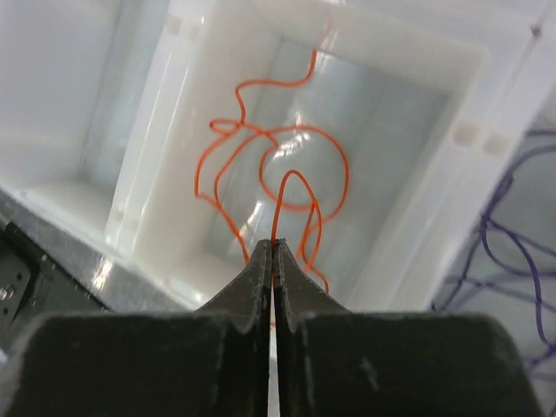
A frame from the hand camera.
So which is further, the surface at (x=81, y=66) or the tray at (x=385, y=39)? The surface at (x=81, y=66)
Taking the surface at (x=504, y=341) as the reference, how far behind it is the surface at (x=297, y=75) in depth? Approx. 16.8 cm
At what distance from the camera does the surface at (x=254, y=11) appear? Approx. 15.3 cm
Quick one: depth of the surface at (x=112, y=170)? Approx. 25.5 cm
Judging from the image, how far is the tray at (x=385, y=39) from the surface at (x=297, y=75)? Approx. 7.2 cm
Let me check the distance from the surface at (x=254, y=11) to the surface at (x=112, y=170). Approx. 16.3 cm
What's the camera's distance to the surface at (x=484, y=251)? Approx. 18.1 cm
Say the depth of the surface at (x=431, y=116). Approx. 18.2 cm
